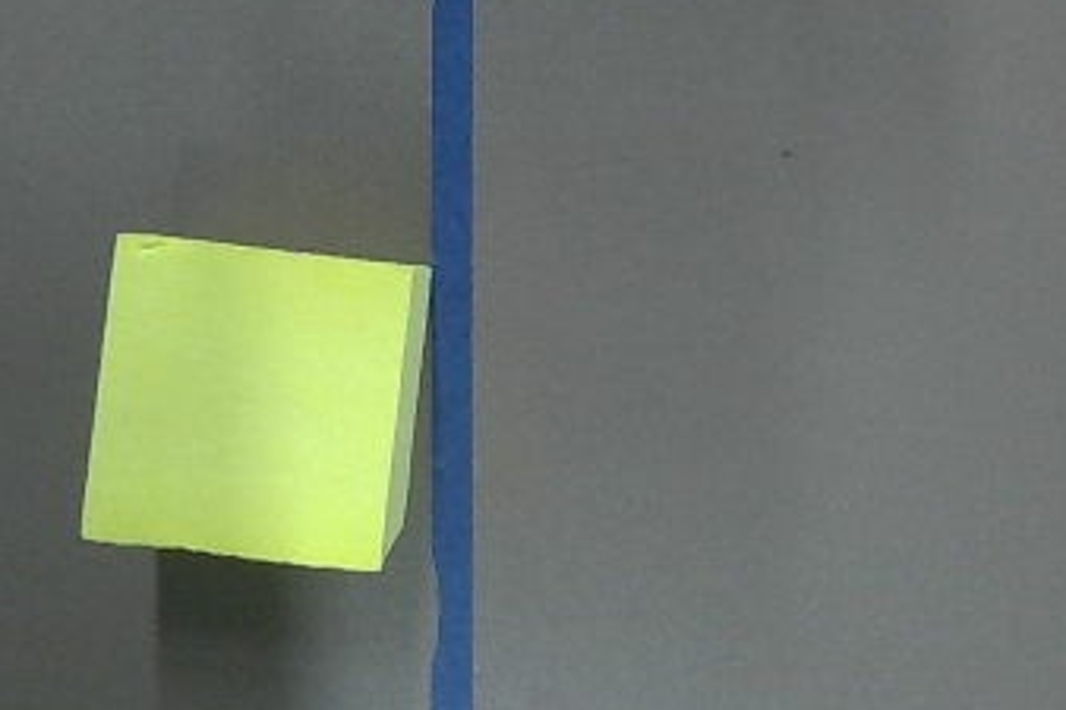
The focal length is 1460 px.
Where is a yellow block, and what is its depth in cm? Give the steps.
Location: (263, 370)
Opposite edges: (239, 554), (274, 250)
Size in the image = sqrt((274 - 239)^2 + (554 - 250)^2) = 306 px
Physical size: about 6.1 cm
Depth = focal length * physical size / size in the image = 1460 * 6.1 / 306 = 29.1 cm
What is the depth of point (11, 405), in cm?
35.2
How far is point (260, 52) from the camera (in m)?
0.353
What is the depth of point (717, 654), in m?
0.354
